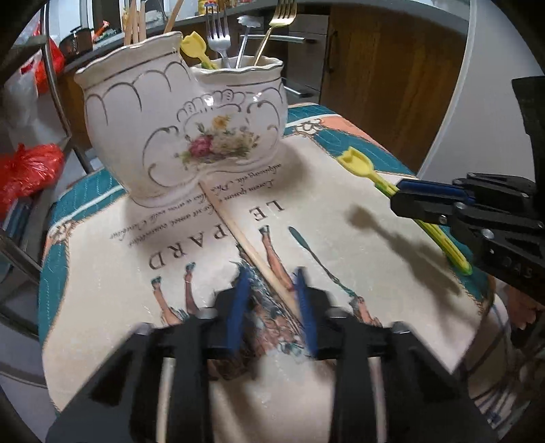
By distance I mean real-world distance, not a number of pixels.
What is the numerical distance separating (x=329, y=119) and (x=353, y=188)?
14.2 cm

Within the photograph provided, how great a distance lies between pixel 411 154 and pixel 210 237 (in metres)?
0.510

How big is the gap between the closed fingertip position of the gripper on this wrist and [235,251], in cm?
3.0

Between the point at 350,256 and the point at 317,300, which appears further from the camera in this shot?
the point at 350,256

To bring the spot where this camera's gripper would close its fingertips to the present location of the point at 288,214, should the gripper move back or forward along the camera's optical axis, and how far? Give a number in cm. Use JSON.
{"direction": "forward", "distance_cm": 3.2}

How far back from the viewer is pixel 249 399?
0.082 m

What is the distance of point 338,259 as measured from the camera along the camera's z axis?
139 millimetres

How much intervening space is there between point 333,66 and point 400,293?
641 millimetres

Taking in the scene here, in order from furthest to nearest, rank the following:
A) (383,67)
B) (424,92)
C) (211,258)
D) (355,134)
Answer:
(383,67) > (424,92) > (355,134) > (211,258)

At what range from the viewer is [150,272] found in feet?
0.417

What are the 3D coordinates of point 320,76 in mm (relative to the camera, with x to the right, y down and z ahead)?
(165, -480, 548)

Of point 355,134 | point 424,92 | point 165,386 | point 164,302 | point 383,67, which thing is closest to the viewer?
point 165,386

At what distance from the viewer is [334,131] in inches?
9.66

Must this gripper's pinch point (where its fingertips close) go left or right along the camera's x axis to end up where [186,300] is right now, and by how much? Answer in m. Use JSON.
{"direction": "left", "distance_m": 0.051}

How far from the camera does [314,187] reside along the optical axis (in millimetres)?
182

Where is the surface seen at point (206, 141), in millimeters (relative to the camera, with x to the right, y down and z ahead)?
(-47, -62, 146)

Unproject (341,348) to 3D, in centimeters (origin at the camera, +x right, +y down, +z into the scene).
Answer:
(2.6, 4.4, 6.2)

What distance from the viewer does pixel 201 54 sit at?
133mm

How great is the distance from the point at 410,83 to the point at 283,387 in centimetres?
56.3

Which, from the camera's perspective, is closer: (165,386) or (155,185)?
(165,386)

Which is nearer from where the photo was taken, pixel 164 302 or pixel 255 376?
pixel 255 376

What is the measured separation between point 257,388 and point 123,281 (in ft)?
0.377

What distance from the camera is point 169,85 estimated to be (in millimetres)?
99

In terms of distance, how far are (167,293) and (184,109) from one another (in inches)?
4.76

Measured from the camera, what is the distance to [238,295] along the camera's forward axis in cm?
9.3

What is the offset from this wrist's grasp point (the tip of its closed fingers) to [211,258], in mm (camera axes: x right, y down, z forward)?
(-39, -11, 6)

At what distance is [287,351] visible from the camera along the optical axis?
0.331 feet
